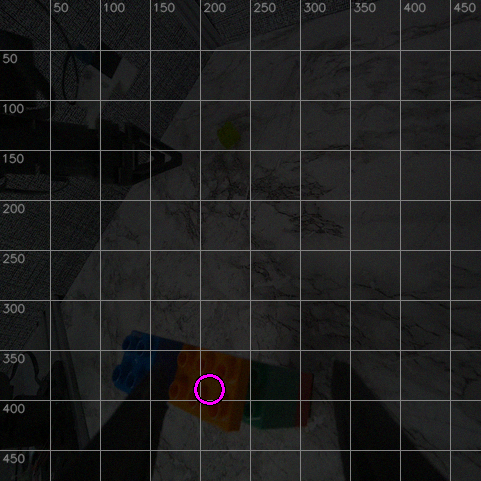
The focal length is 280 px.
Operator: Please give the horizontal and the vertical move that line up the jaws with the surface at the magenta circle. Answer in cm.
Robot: 2.1 centimeters to the left and 5.4 centimeters down should do it.
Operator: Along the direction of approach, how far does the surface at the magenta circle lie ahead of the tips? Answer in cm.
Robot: About 3.6 centimeters, forward only.
